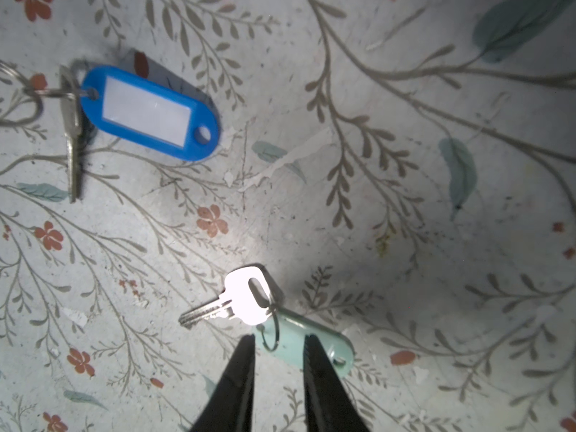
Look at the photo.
Pick the nearer of the blue-tagged key at [151, 112] and the mint-green tag at [294, 336]. Format: JSON

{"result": "blue-tagged key"}

between point [44, 360] and point [95, 144] which is further from camera
Format: JSON

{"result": "point [44, 360]"}

Camera distance of point [204, 151] in cm? Format: JSON

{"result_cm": 9.4}

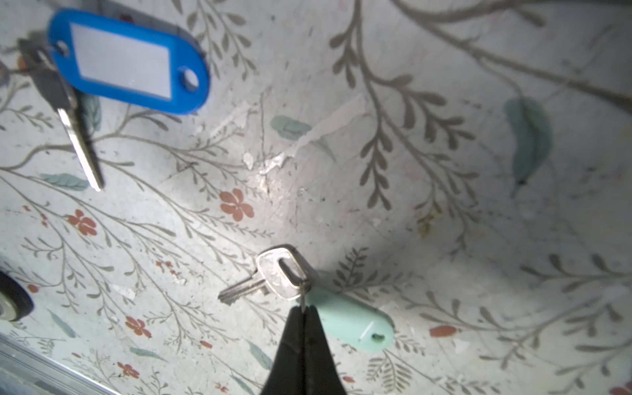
Pick the nearer of the blue tag at [125, 61] and the mint-green-tagged key at [274, 277]. Format: JSON

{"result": "blue tag"}

between point [116, 371] and point [116, 80] which is further from camera
Format: JSON

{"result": "point [116, 371]"}

Camera distance of point [531, 195] in cm? Format: JSON

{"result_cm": 6.8}

